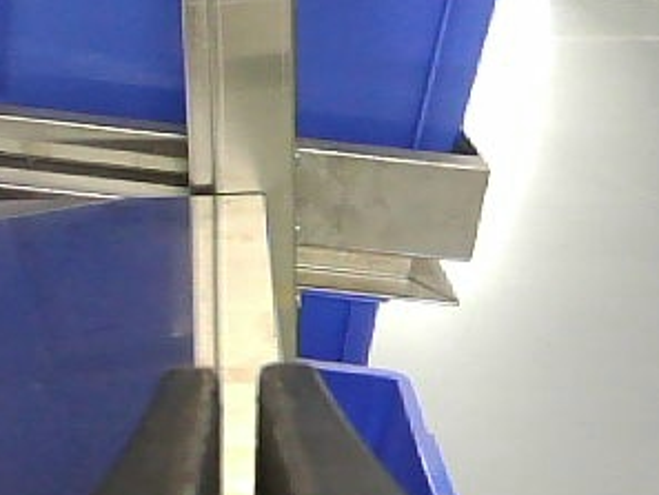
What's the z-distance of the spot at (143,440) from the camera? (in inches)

approx. 3.9 inches

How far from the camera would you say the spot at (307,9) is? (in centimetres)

approx. 70.1 centimetres

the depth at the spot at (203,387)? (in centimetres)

approx. 11.1 centimetres

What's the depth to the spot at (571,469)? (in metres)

approx. 1.747 metres

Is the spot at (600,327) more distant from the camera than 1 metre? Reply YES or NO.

YES

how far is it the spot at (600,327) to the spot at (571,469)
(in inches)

approx. 18.5 inches

